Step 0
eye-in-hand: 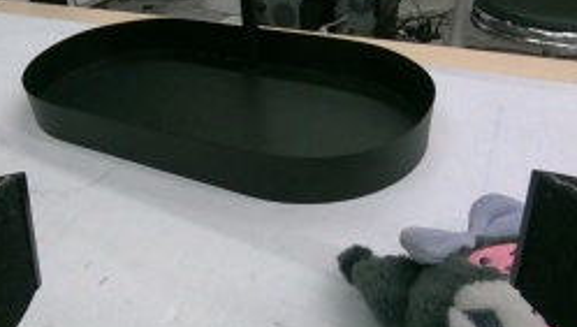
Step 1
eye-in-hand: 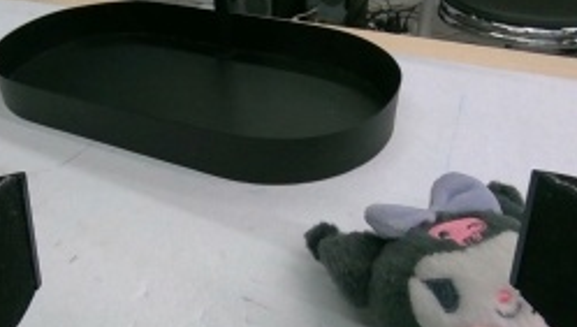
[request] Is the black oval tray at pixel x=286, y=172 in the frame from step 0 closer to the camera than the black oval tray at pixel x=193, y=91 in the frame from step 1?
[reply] yes
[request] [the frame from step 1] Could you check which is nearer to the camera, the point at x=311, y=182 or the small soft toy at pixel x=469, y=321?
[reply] the small soft toy at pixel x=469, y=321
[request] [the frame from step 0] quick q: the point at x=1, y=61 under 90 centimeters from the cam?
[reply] yes
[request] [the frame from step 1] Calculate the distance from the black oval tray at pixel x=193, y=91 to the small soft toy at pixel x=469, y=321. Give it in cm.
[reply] 25.1 centimeters
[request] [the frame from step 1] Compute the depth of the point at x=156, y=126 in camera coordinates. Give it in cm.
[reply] 27.4 centimeters
